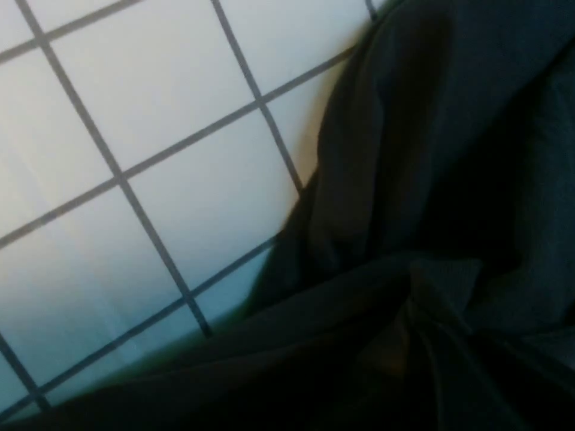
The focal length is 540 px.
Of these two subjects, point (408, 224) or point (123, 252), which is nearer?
point (123, 252)

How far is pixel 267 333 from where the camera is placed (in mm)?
155

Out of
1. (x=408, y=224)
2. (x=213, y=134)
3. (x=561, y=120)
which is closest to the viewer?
(x=213, y=134)

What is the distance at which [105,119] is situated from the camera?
5.55 inches

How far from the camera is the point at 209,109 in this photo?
154 millimetres

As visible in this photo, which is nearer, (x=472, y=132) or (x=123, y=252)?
(x=123, y=252)

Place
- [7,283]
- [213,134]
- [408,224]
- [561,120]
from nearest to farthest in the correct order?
[7,283] < [213,134] < [408,224] < [561,120]

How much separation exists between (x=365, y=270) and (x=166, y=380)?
0.215 ft

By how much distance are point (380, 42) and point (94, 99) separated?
87 millimetres

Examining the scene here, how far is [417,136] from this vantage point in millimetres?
174

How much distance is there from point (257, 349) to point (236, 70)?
0.081m

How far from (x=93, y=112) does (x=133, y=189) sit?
0.022 m

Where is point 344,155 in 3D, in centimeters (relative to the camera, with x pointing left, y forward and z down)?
(-1.7, 16.8, -1.9)

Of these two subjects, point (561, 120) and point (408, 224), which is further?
point (561, 120)

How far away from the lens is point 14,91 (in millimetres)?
131

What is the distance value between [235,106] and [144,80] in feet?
0.088

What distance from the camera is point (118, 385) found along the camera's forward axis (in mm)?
145

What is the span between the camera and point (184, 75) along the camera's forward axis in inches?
5.89

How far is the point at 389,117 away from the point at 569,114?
0.073 m

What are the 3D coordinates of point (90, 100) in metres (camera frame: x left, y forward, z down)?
(0.051, 0.139, -0.030)

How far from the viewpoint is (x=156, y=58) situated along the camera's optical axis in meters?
0.146

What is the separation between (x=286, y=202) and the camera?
0.167m

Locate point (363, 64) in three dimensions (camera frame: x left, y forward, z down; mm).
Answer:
(-23, 168, -46)
